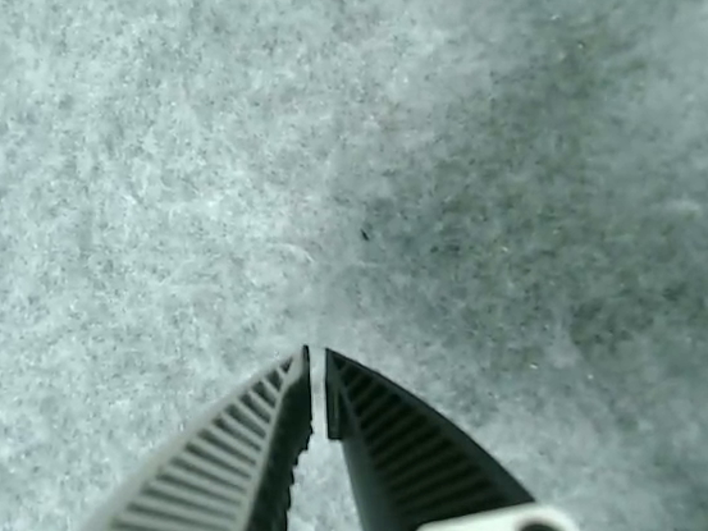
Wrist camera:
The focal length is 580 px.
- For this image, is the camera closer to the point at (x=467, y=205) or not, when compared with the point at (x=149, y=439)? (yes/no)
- yes
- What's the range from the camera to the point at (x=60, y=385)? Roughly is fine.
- roughly 186 millimeters
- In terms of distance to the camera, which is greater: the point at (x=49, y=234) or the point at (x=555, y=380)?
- the point at (x=49, y=234)
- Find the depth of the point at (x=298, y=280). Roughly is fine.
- roughly 153 millimeters
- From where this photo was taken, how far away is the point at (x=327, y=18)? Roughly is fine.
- roughly 142 millimeters
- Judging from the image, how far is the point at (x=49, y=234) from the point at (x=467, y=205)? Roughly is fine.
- roughly 130 millimeters
